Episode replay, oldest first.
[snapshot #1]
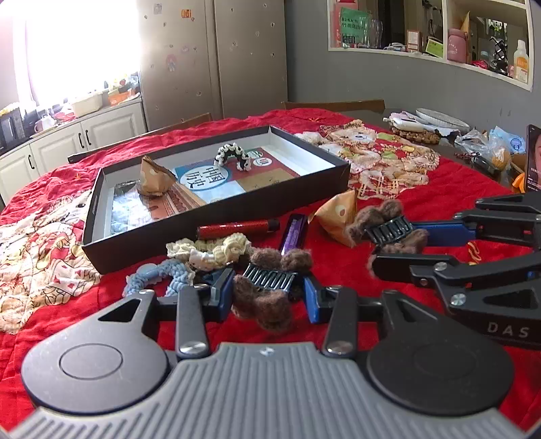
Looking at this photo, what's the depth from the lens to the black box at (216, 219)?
25 centimetres
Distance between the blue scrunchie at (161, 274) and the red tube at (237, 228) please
8 centimetres
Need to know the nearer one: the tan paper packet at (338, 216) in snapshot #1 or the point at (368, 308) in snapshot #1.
The point at (368, 308) in snapshot #1
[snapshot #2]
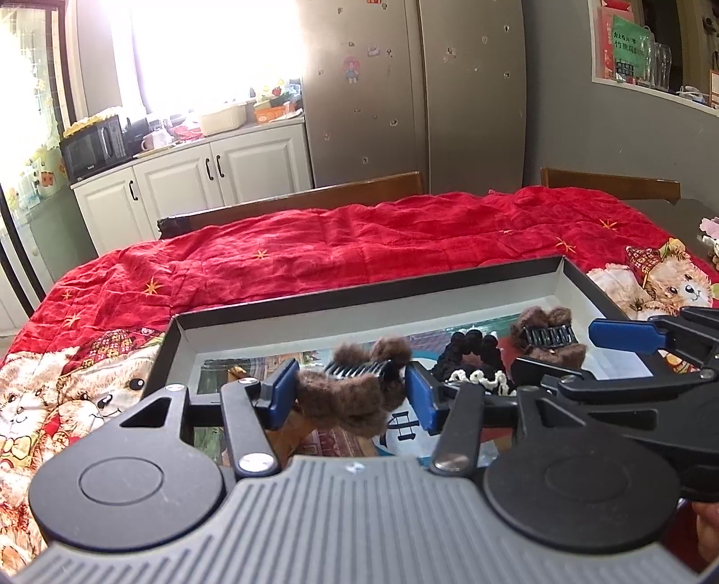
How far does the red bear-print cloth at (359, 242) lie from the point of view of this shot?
36 centimetres
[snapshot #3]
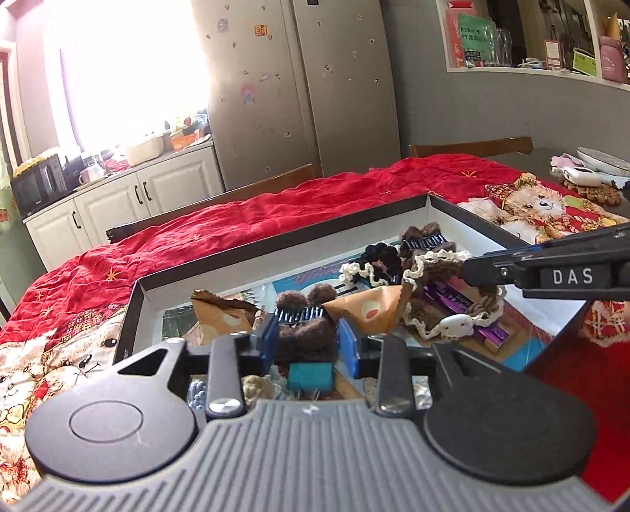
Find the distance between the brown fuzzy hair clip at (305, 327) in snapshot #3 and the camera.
17 centimetres
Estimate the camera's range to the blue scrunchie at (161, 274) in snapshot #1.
20 centimetres
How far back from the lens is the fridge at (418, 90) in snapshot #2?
107 centimetres
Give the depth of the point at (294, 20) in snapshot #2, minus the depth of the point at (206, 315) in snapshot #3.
69 centimetres
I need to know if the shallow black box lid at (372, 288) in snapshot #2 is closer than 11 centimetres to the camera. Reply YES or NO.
NO
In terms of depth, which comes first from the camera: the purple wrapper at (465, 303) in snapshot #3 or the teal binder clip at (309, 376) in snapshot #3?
The teal binder clip
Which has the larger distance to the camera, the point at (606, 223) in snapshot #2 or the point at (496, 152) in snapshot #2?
The point at (496, 152) in snapshot #2
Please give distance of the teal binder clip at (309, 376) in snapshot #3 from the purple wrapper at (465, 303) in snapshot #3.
12 centimetres
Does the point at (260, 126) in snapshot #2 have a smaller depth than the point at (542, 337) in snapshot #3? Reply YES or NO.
NO
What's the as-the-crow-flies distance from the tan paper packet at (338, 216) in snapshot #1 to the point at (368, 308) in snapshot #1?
15 centimetres
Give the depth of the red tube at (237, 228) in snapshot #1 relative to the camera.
23 centimetres
